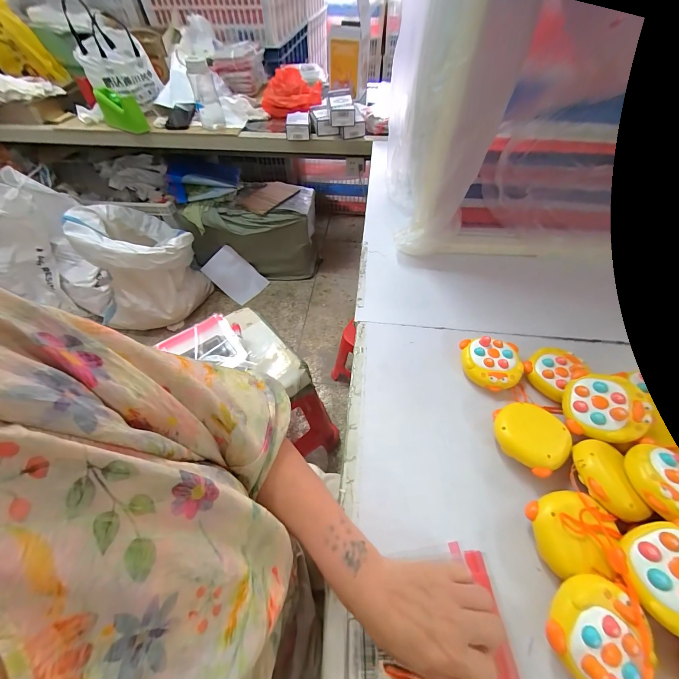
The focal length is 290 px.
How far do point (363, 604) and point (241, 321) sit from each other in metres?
0.669

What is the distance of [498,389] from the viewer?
43.0 cm

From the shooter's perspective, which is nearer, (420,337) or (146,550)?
(146,550)

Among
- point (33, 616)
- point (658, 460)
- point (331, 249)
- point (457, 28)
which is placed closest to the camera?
point (33, 616)

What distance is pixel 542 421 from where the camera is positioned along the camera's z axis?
15.01 inches

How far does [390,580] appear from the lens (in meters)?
0.278

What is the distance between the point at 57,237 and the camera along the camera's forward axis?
1.217 metres

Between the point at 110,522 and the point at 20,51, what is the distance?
6.662ft

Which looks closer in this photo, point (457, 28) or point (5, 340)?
point (5, 340)

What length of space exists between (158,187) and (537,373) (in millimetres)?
1785

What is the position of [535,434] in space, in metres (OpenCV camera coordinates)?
(0.251, 0.121, 0.374)

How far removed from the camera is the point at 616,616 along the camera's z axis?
10.26 inches

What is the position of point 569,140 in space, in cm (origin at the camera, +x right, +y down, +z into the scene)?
(61.6, -53.1, 78.2)

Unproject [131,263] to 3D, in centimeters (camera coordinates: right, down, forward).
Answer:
(-81.5, -29.8, 114.5)

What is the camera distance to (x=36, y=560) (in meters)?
0.139

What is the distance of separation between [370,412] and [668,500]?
0.321 meters

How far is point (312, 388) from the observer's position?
75.7 centimetres

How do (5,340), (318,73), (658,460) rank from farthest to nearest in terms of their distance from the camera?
(318,73)
(658,460)
(5,340)

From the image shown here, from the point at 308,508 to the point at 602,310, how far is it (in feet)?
1.983

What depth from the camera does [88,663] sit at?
14.9cm

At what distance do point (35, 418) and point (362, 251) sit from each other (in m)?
0.589

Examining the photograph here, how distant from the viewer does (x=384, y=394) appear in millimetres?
443

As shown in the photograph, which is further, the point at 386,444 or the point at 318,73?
the point at 318,73
